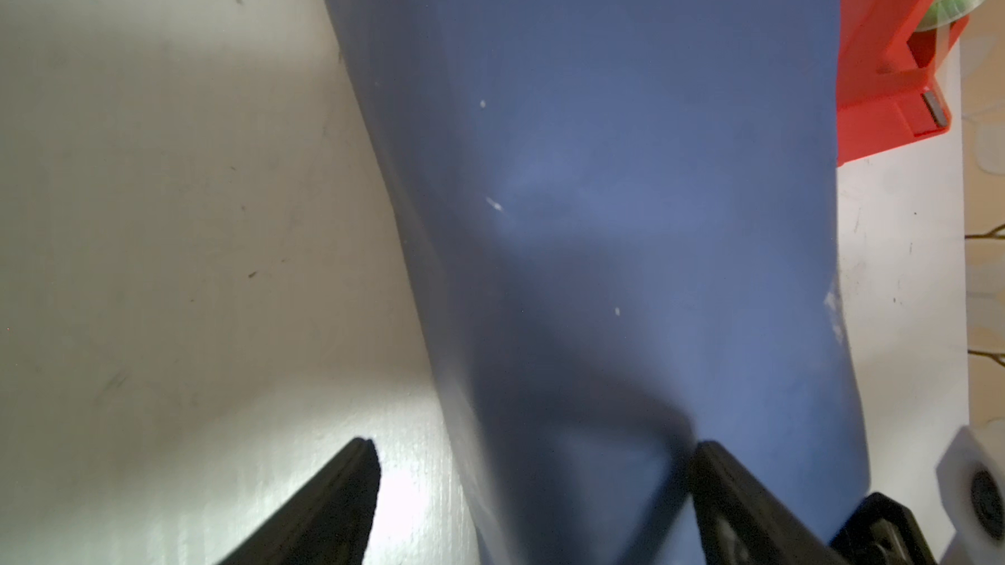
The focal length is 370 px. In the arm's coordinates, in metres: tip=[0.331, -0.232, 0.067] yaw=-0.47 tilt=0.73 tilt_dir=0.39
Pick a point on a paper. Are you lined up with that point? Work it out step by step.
Paper: pixel (609, 148)
Spot straight below the gripper: (465, 410)
Gap right in the image ≈ 0.002 m
Gap up in the image ≈ 0.069 m
Image right, in the arm's axes = (cos(yaw), sin(yaw)) = (cos(-0.47), sin(-0.47)) = (0.892, -0.453)
Image up, in the arm's axes = (-sin(yaw), cos(yaw)) = (0.453, 0.892)
Move = gap right × image right + gap up × image up = 0.002 × (0.892, -0.453) + 0.069 × (0.453, 0.892) = (0.033, 0.061) m
New position = tip + move = (0.331, -0.232) + (0.033, 0.061) = (0.364, -0.171) m
Length of the move = √(0.033² + 0.061²) = 0.069 m
Lined up (within 0.02 m)? 0.069 ≥ 0.02, so no
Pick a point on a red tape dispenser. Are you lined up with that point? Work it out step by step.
Red tape dispenser: pixel (894, 43)
Spot straight below the gripper: (465, 410)
Gap right in the image ≈ 0.247 m
Gap up in the image ≈ 0.175 m
Image right, in the arm's axes = (cos(yaw), sin(yaw)) = (cos(-0.47), sin(-0.47)) = (0.892, -0.453)
Image up, in the arm's axes = (-sin(yaw), cos(yaw)) = (0.453, 0.892)
Move = gap right × image right + gap up × image up = 0.247 × (0.892, -0.453) + 0.175 × (0.453, 0.892) = (0.300, 0.044) m
New position = tip + move = (0.331, -0.232) + (0.300, 0.044) = (0.631, -0.188) m
Length of the move = √(0.300² + 0.044²) = 0.303 m
Lined up (within 0.02 m)? 0.303 ≥ 0.02, so no
